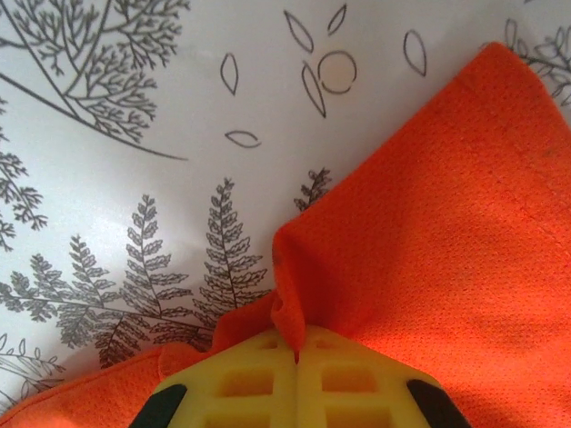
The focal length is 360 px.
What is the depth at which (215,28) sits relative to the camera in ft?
0.201

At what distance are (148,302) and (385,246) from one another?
0.197ft

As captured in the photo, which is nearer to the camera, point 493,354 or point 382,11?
point 382,11

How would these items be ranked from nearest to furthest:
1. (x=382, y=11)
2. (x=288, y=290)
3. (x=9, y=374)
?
(x=382, y=11)
(x=288, y=290)
(x=9, y=374)

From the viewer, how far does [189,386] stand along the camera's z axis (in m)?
0.064

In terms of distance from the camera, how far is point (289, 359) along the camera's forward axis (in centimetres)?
7.3

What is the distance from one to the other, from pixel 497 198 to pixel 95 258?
0.091 metres

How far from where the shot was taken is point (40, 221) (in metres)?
0.080

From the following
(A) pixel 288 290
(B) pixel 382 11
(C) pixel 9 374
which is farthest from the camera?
(C) pixel 9 374

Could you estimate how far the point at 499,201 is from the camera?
72 millimetres

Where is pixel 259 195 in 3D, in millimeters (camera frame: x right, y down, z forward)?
(-6, -4, 76)

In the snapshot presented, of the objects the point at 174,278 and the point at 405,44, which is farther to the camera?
the point at 174,278

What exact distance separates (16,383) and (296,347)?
0.089m

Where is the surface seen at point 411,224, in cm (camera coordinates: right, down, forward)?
(2.7, 0.2, 7.6)

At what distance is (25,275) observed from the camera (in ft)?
0.285

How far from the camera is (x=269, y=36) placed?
2.43 inches

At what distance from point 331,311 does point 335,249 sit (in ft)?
0.058

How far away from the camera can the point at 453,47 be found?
62 millimetres

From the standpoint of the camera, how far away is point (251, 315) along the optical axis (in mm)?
89

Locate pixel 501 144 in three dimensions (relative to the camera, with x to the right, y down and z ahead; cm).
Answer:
(4.1, -1.3, 6.7)

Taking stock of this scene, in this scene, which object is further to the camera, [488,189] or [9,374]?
[9,374]

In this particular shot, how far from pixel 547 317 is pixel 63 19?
0.118 m

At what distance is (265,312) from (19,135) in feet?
0.214
